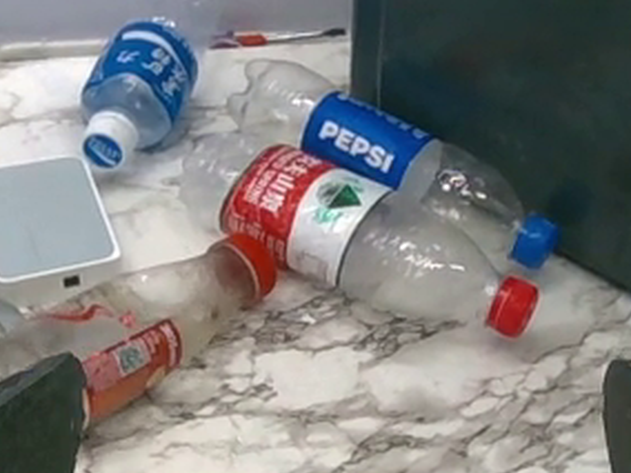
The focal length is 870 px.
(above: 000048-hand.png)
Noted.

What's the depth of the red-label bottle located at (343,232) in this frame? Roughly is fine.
Approximately 49 centimeters
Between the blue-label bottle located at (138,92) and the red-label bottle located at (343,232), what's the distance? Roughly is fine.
Approximately 18 centimeters
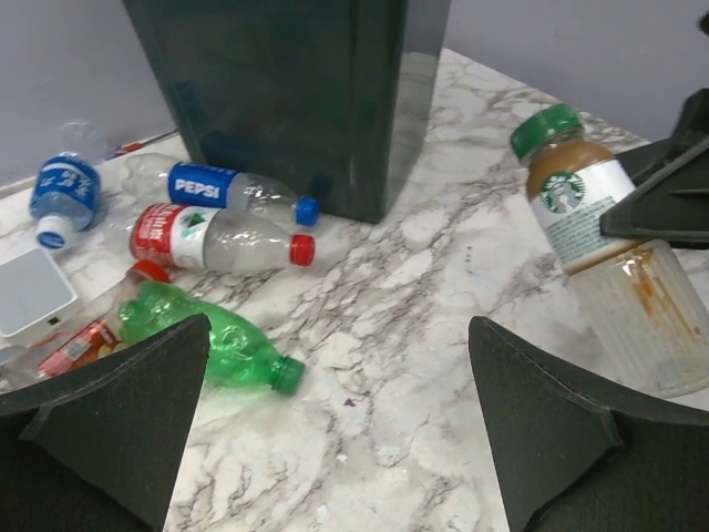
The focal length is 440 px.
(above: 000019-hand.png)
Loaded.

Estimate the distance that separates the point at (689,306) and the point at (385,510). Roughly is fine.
Approximately 24 centimeters
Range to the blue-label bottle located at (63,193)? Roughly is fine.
Approximately 47 centimeters
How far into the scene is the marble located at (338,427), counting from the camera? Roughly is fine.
Approximately 36 centimeters
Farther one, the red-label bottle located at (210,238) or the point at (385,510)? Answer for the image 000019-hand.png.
The red-label bottle located at (210,238)
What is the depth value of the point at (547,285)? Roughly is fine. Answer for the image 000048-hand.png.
Approximately 54 centimeters
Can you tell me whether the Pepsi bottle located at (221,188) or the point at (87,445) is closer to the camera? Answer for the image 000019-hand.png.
The point at (87,445)
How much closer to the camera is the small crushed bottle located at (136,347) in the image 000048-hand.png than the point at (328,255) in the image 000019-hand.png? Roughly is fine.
7 centimeters
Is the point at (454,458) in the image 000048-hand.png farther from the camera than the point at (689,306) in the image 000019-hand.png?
Yes
